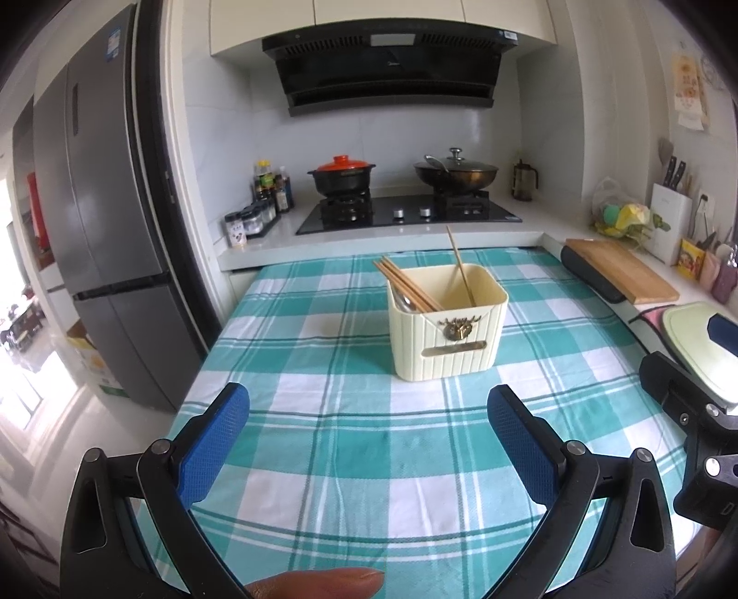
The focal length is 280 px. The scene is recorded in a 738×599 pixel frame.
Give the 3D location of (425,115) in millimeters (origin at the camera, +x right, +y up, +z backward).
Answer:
(263, 852, -1055)

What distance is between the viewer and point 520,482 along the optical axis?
25.1 centimetres

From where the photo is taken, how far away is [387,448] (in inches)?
12.78

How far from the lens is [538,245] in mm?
768

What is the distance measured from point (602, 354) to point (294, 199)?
131.6 cm

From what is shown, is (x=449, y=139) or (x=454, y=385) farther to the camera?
(x=449, y=139)

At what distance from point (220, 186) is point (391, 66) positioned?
78.7 cm

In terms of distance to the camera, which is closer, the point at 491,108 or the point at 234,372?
the point at 234,372

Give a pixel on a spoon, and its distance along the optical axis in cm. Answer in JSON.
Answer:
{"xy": [405, 302], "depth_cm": 42.8}

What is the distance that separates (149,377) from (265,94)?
1.455m

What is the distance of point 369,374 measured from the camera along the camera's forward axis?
1.430 feet

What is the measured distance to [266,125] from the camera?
3.498 feet

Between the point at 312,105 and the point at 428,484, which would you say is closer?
the point at 428,484

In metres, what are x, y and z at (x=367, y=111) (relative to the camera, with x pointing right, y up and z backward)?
(0.004, 0.860, -1.054)

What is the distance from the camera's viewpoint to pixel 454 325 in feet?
1.161

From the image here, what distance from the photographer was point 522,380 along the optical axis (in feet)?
1.251

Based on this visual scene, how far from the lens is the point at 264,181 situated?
3.501 ft

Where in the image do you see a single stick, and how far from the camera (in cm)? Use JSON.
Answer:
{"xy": [461, 267], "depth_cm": 44.2}

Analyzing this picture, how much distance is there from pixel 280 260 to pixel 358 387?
1.747 feet

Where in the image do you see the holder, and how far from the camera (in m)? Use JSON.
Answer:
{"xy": [446, 331], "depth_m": 0.359}
